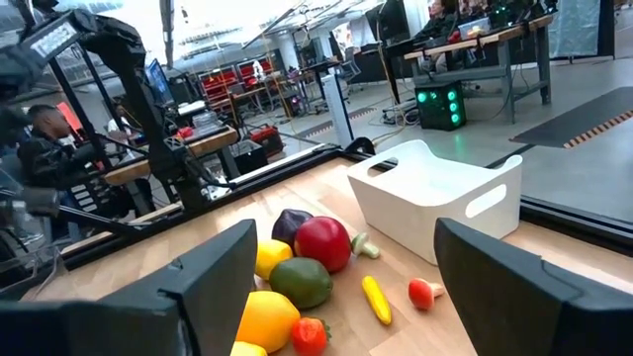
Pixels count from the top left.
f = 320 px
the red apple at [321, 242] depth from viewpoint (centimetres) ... 37.6
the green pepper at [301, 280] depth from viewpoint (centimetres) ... 33.4
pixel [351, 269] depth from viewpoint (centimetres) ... 38.4
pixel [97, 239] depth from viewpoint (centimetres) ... 74.2
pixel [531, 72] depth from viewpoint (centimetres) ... 377.6
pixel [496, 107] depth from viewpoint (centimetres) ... 377.0
